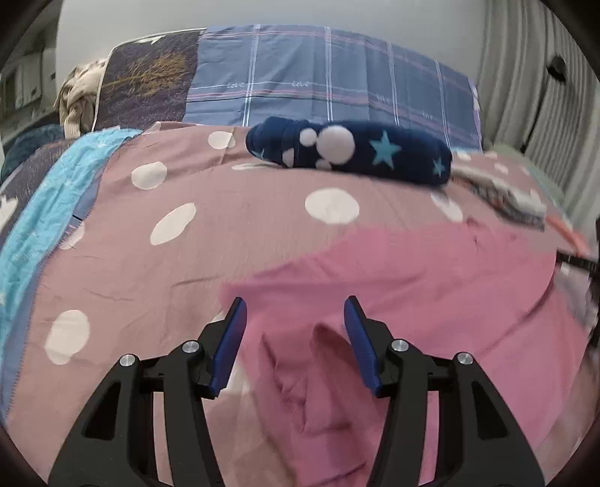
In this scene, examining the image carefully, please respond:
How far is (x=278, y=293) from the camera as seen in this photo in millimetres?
177

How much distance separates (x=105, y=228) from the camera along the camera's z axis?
0.245m

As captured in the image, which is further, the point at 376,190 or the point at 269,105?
the point at 269,105

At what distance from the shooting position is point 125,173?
327 mm

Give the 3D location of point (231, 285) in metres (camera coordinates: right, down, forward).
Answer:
(-0.052, 0.032, 0.174)

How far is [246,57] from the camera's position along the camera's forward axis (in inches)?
26.94

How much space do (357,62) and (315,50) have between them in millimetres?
184

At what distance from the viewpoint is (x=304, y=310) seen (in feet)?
0.549

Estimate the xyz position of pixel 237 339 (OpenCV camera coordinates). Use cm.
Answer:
(-2.7, 4.2, 9.4)

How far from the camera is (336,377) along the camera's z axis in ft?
0.389

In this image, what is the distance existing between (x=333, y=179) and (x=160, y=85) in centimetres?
86.3

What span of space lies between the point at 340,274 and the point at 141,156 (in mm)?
437

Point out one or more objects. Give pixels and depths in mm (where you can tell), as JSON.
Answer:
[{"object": "plaid pillows", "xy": [322, 75], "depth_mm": 735}, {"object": "turquoise blanket", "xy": [38, 224]}, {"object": "pink garment", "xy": [412, 277], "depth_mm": 200}, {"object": "navy star-patterned roll", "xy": [352, 150], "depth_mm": 334}, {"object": "polka-dot bedspread", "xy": [187, 262], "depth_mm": 204}]

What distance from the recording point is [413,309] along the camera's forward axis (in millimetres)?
174

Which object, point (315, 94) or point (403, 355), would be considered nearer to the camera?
point (403, 355)

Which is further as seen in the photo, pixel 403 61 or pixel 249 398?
pixel 403 61

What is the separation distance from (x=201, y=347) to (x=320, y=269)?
0.139m

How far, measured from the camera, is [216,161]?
42.8 centimetres
